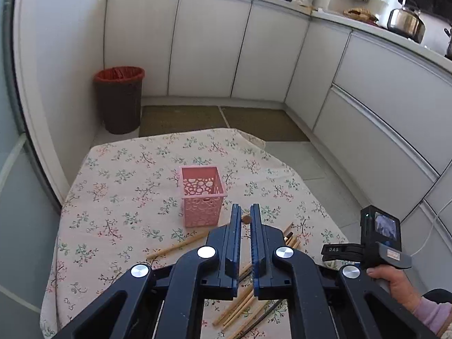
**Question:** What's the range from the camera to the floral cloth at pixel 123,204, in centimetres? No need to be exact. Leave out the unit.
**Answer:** 39

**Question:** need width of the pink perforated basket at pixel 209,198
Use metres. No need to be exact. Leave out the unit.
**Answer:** 0.07

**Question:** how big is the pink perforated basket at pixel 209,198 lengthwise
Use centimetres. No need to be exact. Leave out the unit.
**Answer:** 12

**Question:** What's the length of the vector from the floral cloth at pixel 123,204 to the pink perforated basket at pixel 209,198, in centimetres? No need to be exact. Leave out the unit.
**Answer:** 21

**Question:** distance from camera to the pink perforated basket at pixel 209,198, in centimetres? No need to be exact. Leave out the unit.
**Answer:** 35

